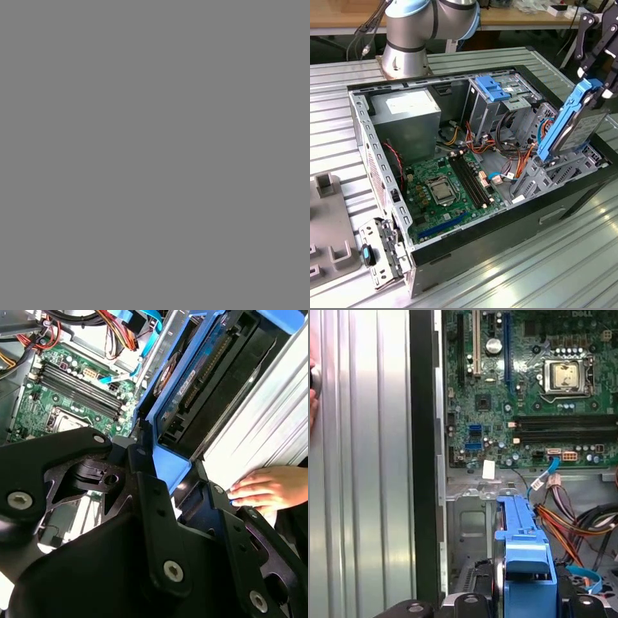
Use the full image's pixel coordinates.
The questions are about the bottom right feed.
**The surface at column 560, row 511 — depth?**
Roughly 0.406 meters

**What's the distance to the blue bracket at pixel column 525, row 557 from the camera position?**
Roughly 0.131 meters

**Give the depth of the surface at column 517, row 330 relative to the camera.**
Roughly 0.423 meters

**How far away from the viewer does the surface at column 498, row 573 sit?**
Roughly 0.136 meters

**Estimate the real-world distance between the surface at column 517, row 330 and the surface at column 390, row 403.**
Roughly 0.201 meters

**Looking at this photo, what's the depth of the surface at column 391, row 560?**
Roughly 0.477 meters

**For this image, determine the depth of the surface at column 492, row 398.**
Roughly 0.431 meters

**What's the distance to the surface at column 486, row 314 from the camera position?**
Roughly 0.425 meters

